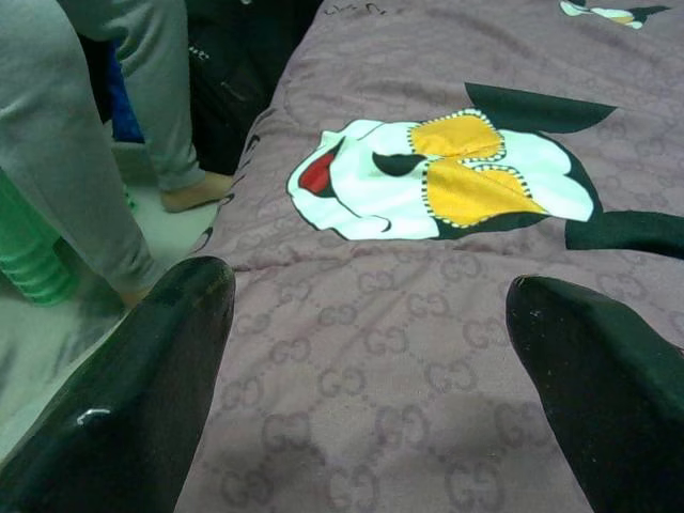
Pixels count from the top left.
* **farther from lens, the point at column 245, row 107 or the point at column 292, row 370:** the point at column 245, row 107
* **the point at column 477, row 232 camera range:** 0.22 m
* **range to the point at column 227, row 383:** 0.17 m
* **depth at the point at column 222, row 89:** 0.97 m
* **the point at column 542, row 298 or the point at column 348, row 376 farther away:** the point at column 348, row 376
